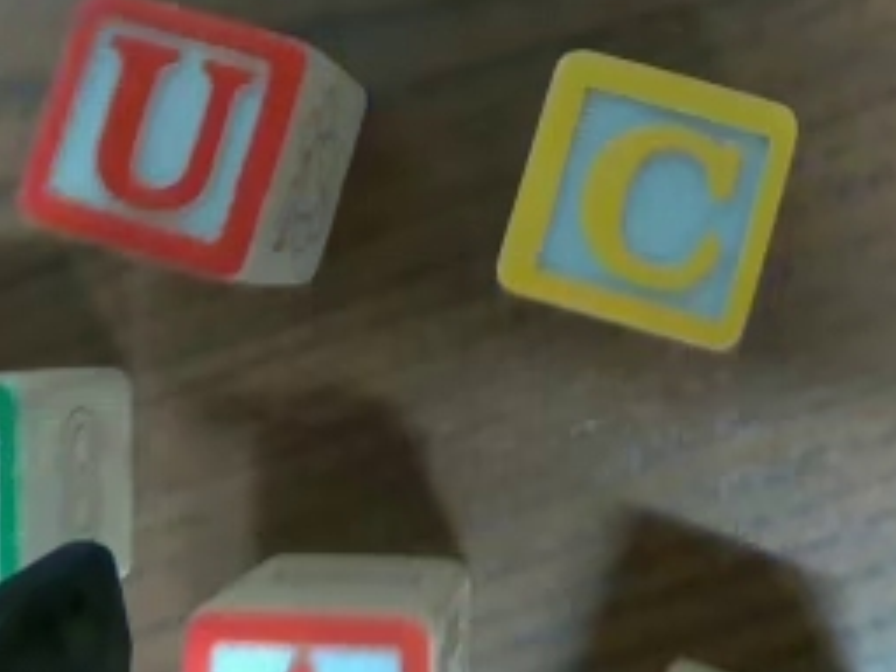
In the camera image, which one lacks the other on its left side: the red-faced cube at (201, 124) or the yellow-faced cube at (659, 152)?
The red-faced cube
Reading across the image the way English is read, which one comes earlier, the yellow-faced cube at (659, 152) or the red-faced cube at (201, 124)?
The red-faced cube
